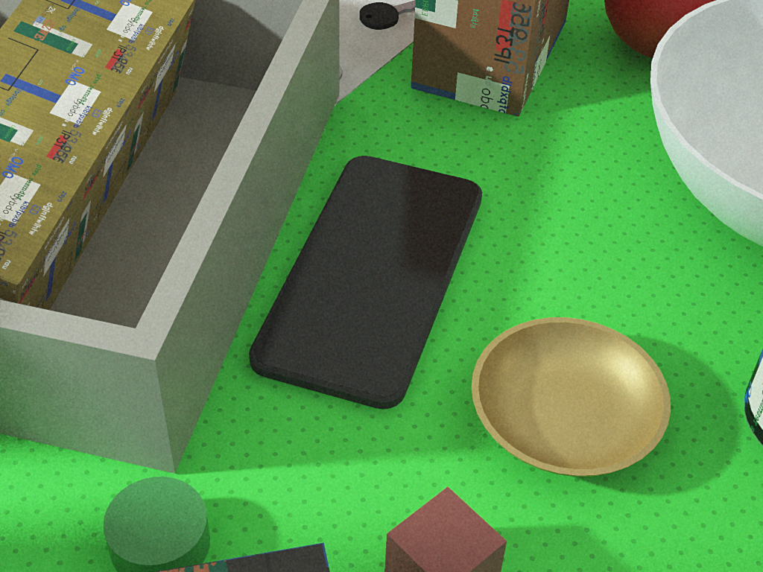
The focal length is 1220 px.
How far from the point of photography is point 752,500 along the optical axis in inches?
19.94

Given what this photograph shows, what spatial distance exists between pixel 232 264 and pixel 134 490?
4.24 inches

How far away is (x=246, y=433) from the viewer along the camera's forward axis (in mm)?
523

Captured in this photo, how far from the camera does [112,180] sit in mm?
590

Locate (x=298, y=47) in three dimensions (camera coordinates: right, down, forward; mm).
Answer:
(-40, -115, 583)

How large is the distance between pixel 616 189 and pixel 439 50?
121 millimetres

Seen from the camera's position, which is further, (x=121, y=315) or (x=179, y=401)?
(x=121, y=315)

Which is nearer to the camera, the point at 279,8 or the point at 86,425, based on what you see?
the point at 86,425

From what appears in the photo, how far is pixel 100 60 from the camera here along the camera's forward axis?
1.878 ft

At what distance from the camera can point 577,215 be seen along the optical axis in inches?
24.38

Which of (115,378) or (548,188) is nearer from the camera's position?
(115,378)

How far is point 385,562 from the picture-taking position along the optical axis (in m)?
0.470

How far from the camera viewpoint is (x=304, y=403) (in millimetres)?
535

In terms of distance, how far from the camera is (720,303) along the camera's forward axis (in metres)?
0.581

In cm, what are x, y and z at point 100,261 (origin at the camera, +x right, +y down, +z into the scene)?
(-13.5, -1.2, 58.4)

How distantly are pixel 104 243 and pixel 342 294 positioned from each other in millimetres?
121

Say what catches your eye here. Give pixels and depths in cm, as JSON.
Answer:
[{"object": "key", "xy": [383, 14], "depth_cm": 72.5}, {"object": "phone", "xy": [368, 283], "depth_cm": 57.3}]

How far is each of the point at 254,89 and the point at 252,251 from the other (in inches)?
5.79
